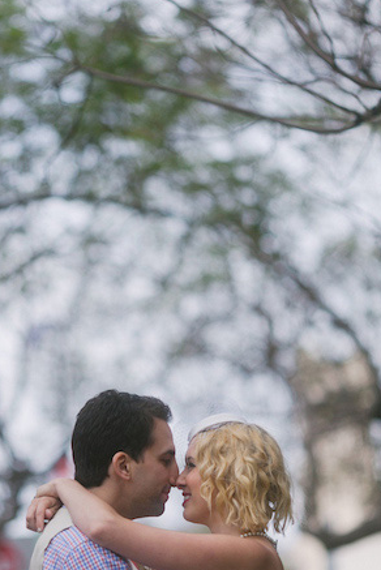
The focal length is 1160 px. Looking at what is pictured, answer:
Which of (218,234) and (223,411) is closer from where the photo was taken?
(223,411)

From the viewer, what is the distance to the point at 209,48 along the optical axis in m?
7.10

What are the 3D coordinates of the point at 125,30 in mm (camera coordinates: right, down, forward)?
(-382, -1506, 6886)

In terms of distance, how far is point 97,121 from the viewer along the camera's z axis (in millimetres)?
10215

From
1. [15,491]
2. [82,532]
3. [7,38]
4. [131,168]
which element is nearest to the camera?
[82,532]

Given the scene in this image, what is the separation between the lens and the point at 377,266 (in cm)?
1211

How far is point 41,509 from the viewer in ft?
10.4

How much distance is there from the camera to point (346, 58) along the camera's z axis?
4352mm

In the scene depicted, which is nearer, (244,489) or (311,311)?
(244,489)

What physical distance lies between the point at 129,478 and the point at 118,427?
142mm

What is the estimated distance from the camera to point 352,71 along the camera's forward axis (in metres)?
5.72

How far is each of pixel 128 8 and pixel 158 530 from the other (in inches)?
204

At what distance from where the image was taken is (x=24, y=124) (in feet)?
33.4

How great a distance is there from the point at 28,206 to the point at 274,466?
26.1 feet

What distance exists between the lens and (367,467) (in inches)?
586

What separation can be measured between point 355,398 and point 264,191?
10.0ft

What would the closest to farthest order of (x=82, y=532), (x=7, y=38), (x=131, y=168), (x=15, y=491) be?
(x=82, y=532), (x=7, y=38), (x=131, y=168), (x=15, y=491)

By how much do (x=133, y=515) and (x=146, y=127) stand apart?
7.70 meters

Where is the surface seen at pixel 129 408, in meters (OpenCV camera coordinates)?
(-0.16, 0.33, 3.11)

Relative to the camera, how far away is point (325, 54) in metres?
4.36

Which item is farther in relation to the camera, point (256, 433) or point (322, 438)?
point (322, 438)

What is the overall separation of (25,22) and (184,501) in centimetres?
677

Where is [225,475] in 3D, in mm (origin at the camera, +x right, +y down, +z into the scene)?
(93, 510, 3117)
